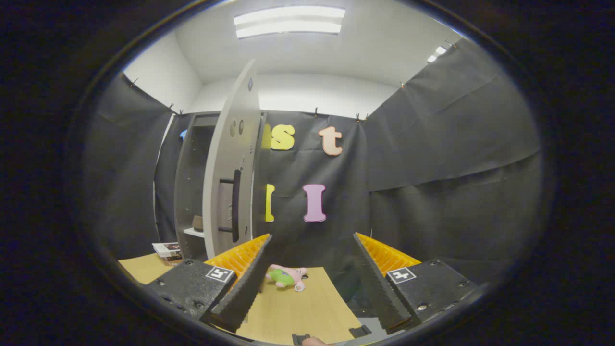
**What's the distance to the spot at (281, 207) from the camera position, in m?**
Roughly 1.052 metres.

**From the spot at (318, 175), how far is the spot at (199, 124), in m?**
Roughly 0.855 metres.

**farther from camera: the spot at (345, 231) or the spot at (199, 128)?**
The spot at (345, 231).

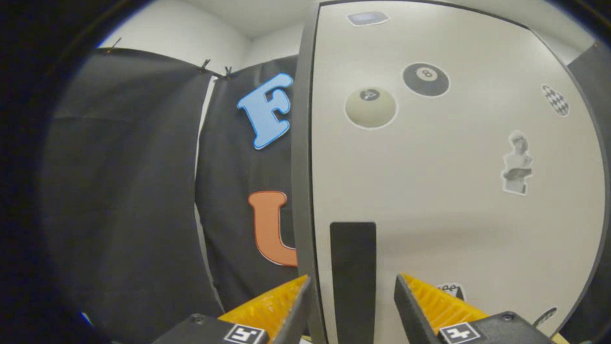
**What's the distance to the spot at (186, 235) from the camera position, in m?**
Roughly 0.759 metres.

**From the spot at (276, 77), how far is the spot at (184, 158), in m?**
Roughly 0.562 metres.

**farther from camera: the spot at (184, 158) or the spot at (263, 326)?**
The spot at (184, 158).

